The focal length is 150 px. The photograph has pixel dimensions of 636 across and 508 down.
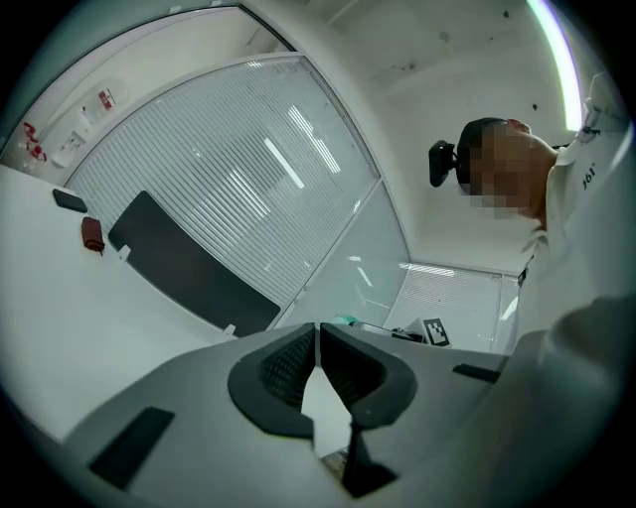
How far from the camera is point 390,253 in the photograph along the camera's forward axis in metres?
1.48

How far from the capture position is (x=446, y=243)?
151.8 cm

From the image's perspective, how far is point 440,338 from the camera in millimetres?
182

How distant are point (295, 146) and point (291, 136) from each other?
0.06 m

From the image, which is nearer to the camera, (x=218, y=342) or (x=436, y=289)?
(x=218, y=342)

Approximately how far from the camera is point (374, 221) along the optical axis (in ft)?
4.11

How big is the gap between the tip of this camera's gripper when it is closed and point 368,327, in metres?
0.12

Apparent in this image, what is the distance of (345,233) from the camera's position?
103.1cm

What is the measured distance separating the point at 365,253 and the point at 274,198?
0.83 meters

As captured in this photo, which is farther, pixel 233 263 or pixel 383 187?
pixel 383 187

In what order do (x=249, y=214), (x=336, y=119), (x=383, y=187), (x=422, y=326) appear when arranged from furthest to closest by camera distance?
(x=383, y=187)
(x=336, y=119)
(x=249, y=214)
(x=422, y=326)

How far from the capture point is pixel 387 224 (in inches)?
54.99

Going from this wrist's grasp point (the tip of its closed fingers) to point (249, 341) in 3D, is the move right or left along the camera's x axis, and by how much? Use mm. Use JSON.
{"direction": "left", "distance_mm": 46}

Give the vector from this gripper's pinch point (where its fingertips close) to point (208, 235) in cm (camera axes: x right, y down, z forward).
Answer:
(-46.2, -12.2, 43.4)

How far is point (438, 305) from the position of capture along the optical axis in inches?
53.40

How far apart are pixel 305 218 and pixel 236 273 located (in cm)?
46.3

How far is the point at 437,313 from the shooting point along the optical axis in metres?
1.31

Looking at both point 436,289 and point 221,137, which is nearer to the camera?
point 221,137

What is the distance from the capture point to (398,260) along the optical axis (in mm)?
1637

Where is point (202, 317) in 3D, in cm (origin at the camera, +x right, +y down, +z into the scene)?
(-49.2, 28.0, 52.1)

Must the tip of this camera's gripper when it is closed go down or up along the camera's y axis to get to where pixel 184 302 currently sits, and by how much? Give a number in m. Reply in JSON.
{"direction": "down", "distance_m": 0.152}

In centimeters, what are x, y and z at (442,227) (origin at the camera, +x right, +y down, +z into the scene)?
(155.5, -30.2, 153.2)

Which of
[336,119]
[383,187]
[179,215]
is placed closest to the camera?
[179,215]

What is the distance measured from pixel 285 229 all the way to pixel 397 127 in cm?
156.9

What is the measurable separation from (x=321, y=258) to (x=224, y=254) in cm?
54.6

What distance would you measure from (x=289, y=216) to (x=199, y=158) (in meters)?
0.51

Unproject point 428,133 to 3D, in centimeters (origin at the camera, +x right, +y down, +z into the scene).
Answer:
(108.9, -116.2, 102.9)
